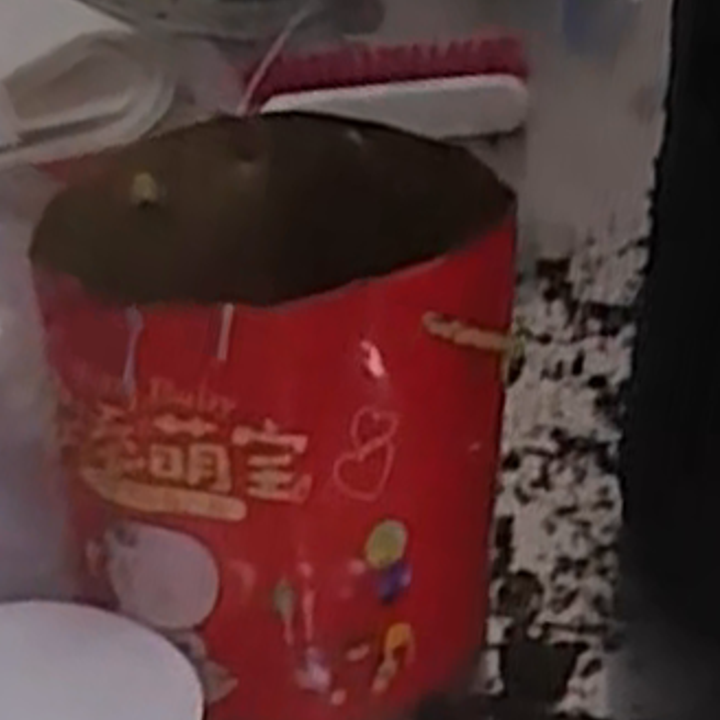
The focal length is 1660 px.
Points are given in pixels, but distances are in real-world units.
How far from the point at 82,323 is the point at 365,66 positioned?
0.547 meters

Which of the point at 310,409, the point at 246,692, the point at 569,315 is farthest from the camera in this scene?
the point at 569,315

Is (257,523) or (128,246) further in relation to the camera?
(128,246)

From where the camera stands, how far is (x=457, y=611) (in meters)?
0.618

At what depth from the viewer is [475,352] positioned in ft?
1.871

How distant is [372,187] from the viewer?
646 millimetres

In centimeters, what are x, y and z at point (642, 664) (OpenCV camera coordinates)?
(10.9, 11.7, 64.3)

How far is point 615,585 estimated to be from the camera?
68.8 cm

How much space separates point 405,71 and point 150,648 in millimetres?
543

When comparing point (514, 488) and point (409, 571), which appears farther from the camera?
point (514, 488)

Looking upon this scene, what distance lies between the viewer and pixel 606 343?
0.832 meters

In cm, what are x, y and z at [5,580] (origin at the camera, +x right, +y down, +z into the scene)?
(-13.2, 8.2, 61.2)

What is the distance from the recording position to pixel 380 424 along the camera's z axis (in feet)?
1.823

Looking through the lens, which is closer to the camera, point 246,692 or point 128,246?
point 246,692

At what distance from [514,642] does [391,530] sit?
10.9 centimetres

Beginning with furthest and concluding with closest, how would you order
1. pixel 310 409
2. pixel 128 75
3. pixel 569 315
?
pixel 128 75 > pixel 569 315 > pixel 310 409

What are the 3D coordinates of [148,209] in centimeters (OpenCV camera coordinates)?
(-8.2, -5.8, 64.3)

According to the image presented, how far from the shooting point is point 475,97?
1.031 meters

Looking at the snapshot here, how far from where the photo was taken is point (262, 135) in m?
0.649

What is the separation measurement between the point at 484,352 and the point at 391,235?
0.097m

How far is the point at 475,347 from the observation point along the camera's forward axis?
56.9 cm

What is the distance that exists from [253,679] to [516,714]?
0.334 feet

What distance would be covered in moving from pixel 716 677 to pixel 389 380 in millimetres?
194
